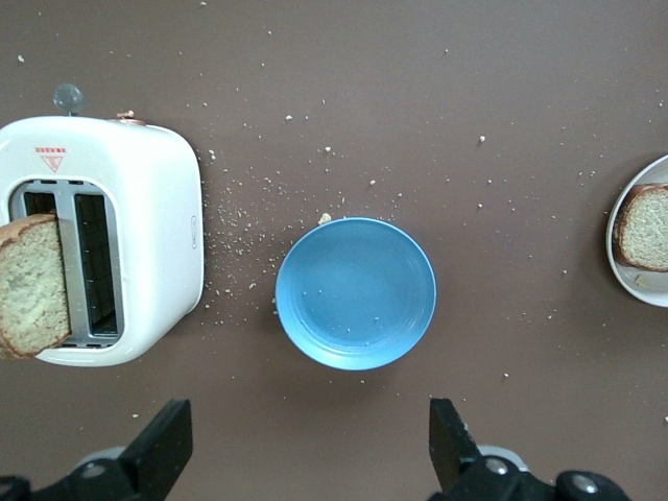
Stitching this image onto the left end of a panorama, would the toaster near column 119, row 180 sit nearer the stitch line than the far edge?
No.
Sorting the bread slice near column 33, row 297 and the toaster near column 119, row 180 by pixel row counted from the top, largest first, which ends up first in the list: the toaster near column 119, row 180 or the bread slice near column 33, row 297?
The bread slice.
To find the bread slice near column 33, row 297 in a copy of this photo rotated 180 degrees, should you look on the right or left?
Right.
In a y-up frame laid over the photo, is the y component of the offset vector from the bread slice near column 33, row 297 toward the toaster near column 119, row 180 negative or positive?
Positive.
